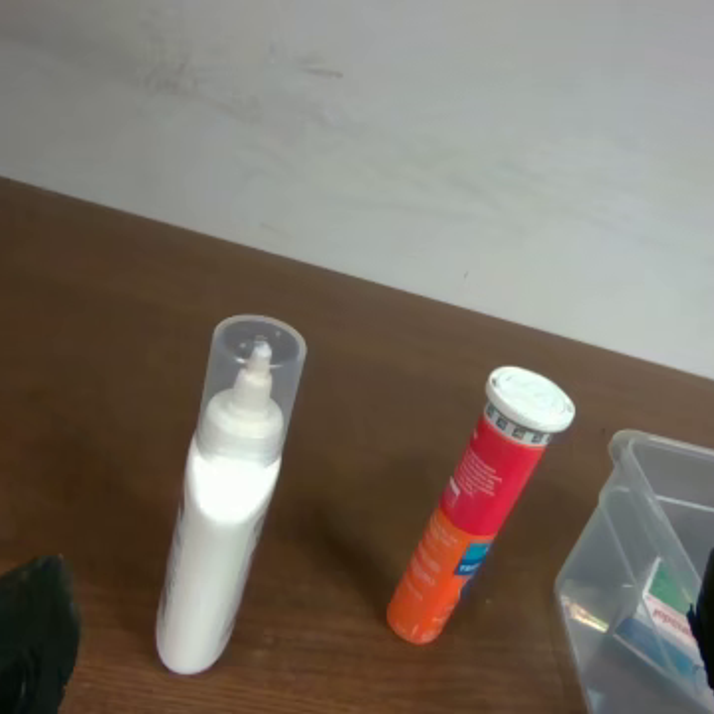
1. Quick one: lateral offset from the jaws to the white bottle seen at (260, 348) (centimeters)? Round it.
left: 4
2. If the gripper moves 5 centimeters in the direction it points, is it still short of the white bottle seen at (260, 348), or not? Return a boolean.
true
